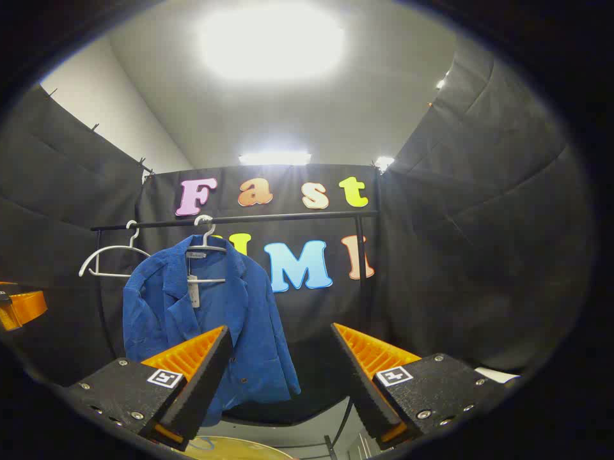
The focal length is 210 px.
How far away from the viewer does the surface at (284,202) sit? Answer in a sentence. From where the picture was taken, the surface at (284,202) is about 1.26 m away.
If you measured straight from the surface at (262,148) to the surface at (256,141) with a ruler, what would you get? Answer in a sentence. Between the surface at (262,148) and the surface at (256,141), the distance is 0.17 m.
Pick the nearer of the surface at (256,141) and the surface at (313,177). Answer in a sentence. In this photo, of the surface at (256,141) and the surface at (313,177), the one closer to the camera is the surface at (313,177).
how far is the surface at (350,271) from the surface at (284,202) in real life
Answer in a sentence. The distance from the surface at (284,202) to the surface at (350,271) is 0.61 m.
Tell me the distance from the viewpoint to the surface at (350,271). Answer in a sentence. The depth at the surface at (350,271) is 1.11 m.
